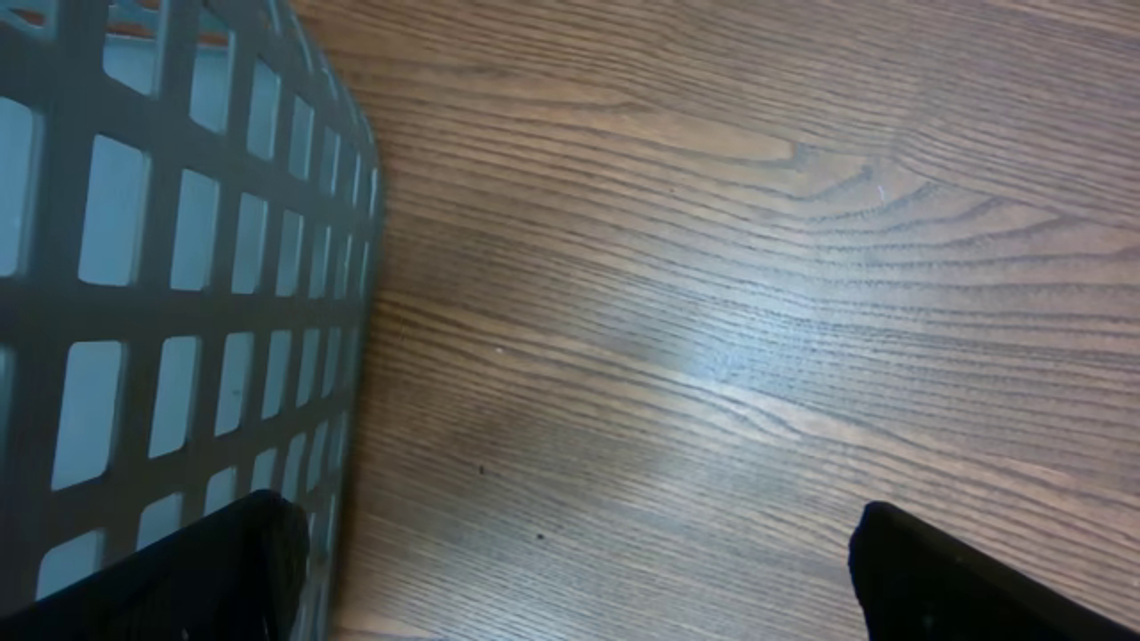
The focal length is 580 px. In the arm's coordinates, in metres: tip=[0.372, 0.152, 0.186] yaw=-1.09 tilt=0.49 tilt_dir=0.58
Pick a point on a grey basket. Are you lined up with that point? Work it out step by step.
Grey basket: pixel (211, 385)
Going straight down, the gripper lands at: (590, 401)
Error right in the picture ≈ -0.094 m
Error up in the picture ≈ 0.019 m
Picture right, in the arm's axes = (cos(yaw), sin(yaw)) = (cos(-1.09), sin(-1.09)) = (0.462, -0.887)
Picture up, in the arm's axes = (-sin(yaw), cos(yaw)) = (0.887, 0.462)
Move = error right × picture right + error up × picture up = -0.094 × (0.462, -0.887) + 0.019 × (0.887, 0.462) = (-0.027, 0.092) m
New position = tip + move = (0.372, 0.152) + (-0.027, 0.092) = (0.345, 0.244) m
Length of the move = √((-0.027)² + 0.092²) = 0.096 m
Lined up (within 0.02 m)? 0.096 ≥ 0.02, so no
